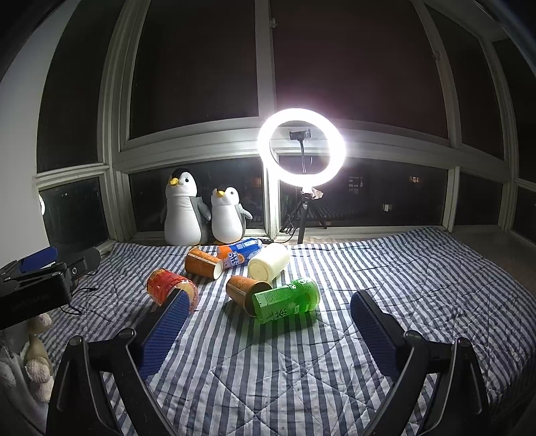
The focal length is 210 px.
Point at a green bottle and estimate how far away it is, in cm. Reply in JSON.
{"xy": [300, 295], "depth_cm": 37.3}
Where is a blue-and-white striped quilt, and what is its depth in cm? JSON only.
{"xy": [300, 374], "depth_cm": 25.9}
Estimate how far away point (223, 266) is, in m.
0.56
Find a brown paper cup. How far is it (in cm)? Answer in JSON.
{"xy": [200, 262], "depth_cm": 51.5}
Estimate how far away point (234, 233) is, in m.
0.76
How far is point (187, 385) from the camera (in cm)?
23.2
